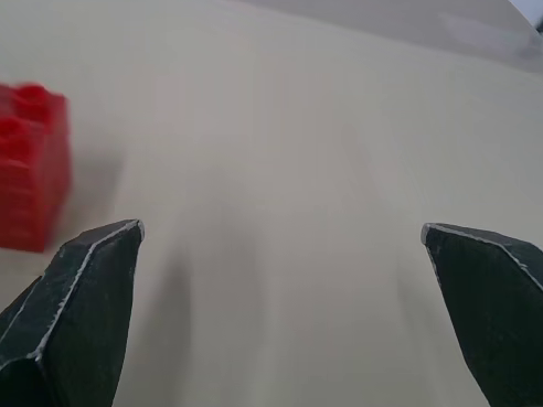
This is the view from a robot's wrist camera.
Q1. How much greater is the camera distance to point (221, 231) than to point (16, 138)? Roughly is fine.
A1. 42 millimetres

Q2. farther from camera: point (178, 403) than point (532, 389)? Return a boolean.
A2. true

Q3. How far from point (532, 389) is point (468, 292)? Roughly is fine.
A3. 21 millimetres

